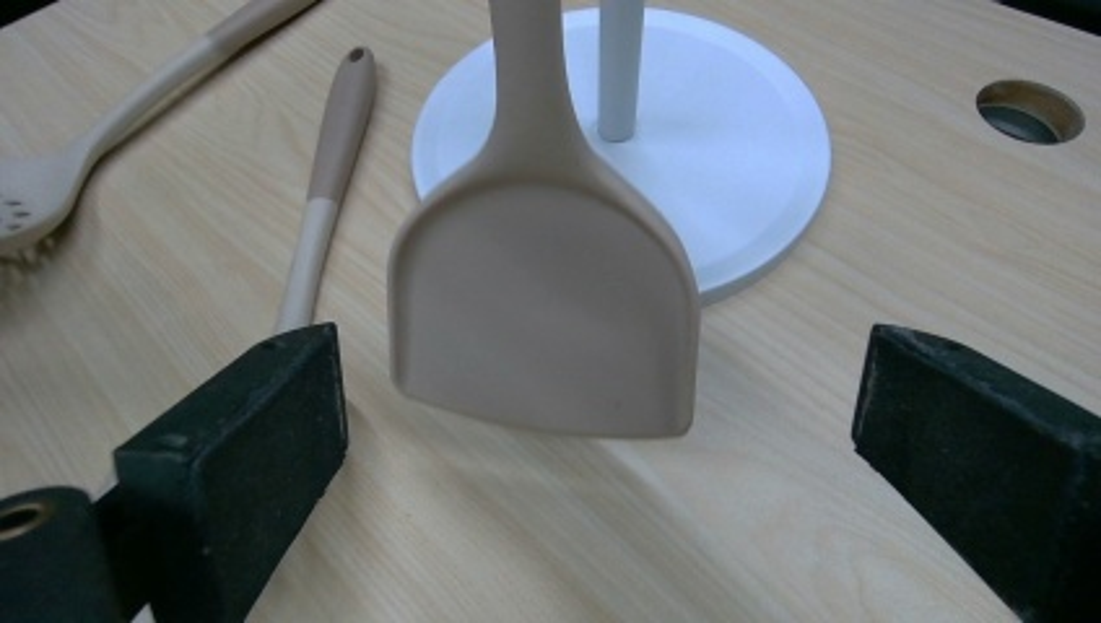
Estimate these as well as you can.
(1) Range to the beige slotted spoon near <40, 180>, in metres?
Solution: 0.296 metres
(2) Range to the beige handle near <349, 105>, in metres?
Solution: 0.303 metres
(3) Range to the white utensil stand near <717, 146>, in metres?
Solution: 0.277 metres
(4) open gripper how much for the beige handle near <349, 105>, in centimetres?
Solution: 2.3 centimetres
